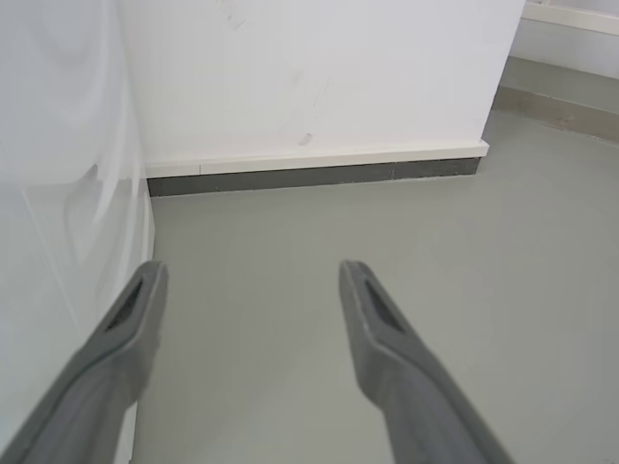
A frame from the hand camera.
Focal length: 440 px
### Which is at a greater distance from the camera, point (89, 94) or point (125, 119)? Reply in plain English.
Point (125, 119) sits farther back.

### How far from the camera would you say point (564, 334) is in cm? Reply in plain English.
65.9 centimeters.

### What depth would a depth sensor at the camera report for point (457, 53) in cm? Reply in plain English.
Somewhere near 80.6 centimeters.

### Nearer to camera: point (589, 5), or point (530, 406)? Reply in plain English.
Closer: point (530, 406)

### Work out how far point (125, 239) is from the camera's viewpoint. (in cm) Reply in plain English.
I'd estimate 52.3 centimeters.

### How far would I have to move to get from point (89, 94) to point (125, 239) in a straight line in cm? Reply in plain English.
About 18.3 centimeters, straight-line.

